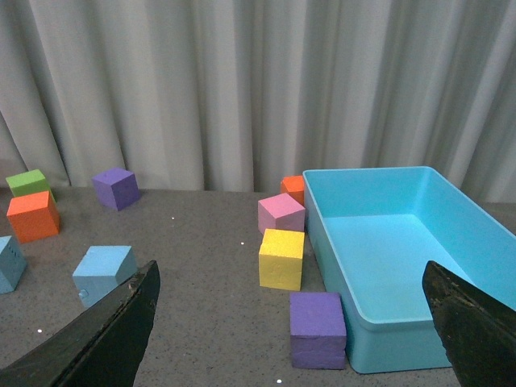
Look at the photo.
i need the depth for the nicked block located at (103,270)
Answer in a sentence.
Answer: I'd say 40.4 centimetres.
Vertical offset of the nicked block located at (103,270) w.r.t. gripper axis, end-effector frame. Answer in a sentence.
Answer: Nudge it 21.3 centimetres down.
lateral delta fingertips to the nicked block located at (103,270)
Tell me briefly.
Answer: Maybe 20.5 centimetres to the left.
